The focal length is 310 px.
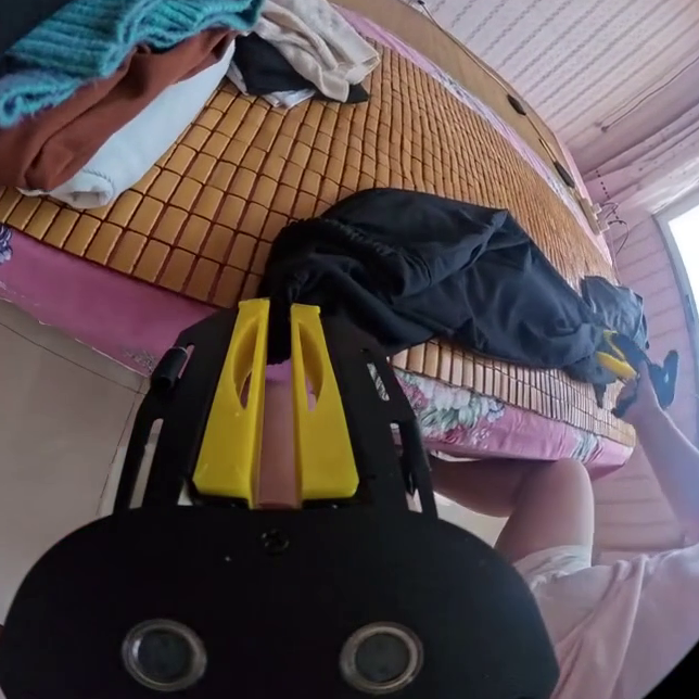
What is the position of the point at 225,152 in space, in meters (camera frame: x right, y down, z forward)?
(-0.141, -0.233, 0.290)

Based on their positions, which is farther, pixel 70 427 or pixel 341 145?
pixel 70 427

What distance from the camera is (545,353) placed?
553mm

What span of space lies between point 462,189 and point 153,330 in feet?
2.000

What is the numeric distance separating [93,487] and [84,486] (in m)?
0.027

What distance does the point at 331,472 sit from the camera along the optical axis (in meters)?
0.069

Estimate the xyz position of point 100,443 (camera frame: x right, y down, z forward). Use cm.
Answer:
(-60.1, 26.5, 58.3)

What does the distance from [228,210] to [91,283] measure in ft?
0.531

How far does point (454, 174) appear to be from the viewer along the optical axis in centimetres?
55.6

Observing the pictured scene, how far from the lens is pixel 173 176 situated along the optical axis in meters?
0.252

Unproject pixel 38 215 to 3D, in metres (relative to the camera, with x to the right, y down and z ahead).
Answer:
(-0.298, -0.120, 0.171)

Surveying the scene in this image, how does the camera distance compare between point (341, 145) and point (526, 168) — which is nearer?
point (341, 145)

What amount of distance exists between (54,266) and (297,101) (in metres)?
0.403

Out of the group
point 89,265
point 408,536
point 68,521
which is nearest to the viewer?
point 408,536

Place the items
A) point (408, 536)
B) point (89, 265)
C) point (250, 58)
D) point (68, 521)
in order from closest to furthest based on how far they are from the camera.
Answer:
1. point (408, 536)
2. point (89, 265)
3. point (250, 58)
4. point (68, 521)

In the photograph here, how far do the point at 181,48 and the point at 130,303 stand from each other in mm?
229

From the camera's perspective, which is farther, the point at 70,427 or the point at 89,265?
the point at 70,427

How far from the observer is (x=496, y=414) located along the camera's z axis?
47.9 cm

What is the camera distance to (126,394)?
0.639 m

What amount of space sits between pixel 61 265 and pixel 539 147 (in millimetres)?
1833

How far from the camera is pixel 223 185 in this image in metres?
0.283

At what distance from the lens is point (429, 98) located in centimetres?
62.5

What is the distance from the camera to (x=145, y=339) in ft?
0.837
